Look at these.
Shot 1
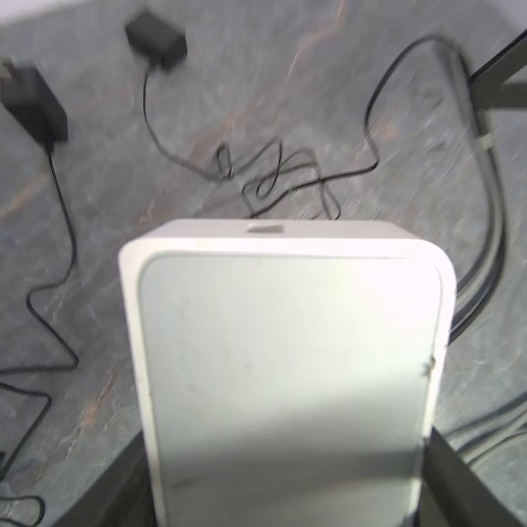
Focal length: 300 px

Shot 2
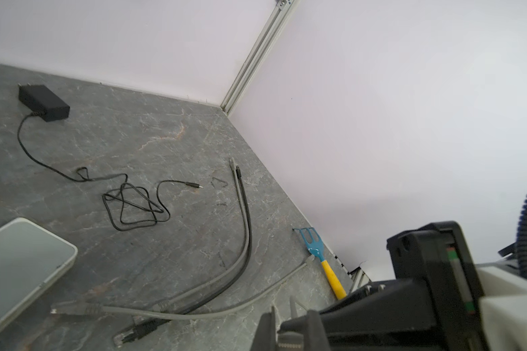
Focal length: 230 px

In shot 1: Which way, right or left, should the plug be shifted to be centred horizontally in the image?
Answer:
right
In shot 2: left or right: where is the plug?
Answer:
left
